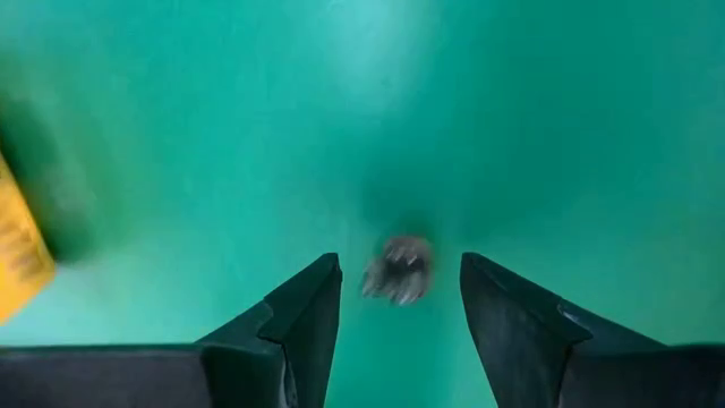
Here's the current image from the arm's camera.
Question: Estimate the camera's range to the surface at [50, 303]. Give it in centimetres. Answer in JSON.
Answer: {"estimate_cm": 15.3}

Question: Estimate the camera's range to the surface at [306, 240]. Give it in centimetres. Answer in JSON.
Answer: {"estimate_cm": 12.1}

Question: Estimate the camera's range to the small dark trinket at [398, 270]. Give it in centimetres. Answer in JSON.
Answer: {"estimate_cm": 11.1}

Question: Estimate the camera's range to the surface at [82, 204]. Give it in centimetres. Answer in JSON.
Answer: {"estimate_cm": 13.1}

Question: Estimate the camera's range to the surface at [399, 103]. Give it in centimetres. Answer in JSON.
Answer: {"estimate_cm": 9.9}

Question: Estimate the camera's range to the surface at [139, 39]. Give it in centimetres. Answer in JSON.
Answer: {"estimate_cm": 10.4}

